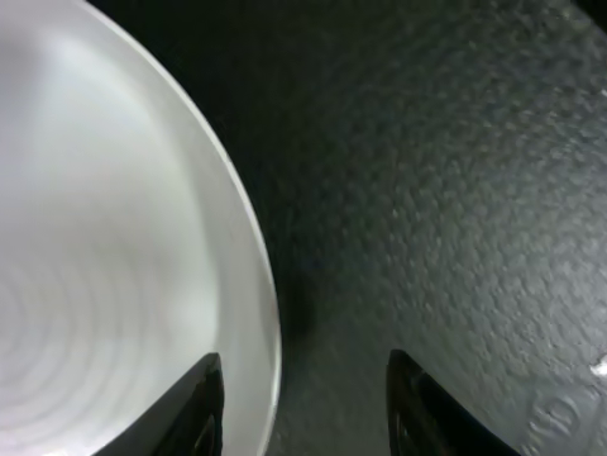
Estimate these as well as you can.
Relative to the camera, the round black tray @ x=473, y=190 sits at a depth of 0.115 m.
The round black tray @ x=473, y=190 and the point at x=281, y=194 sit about 0.054 m from each other.
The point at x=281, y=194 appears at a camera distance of 0.118 m.
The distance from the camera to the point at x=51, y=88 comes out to 0.112 m.
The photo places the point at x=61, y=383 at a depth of 0.127 m.
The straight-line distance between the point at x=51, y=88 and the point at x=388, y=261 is 0.106 m.
